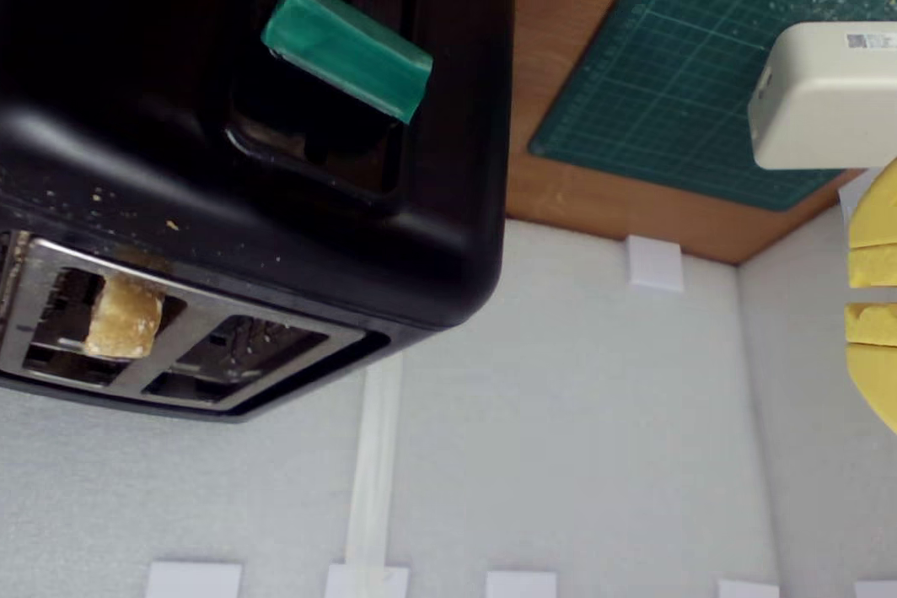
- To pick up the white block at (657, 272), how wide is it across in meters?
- Looks like 0.072 m.
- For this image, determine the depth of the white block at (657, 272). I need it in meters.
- Maybe 0.791 m.
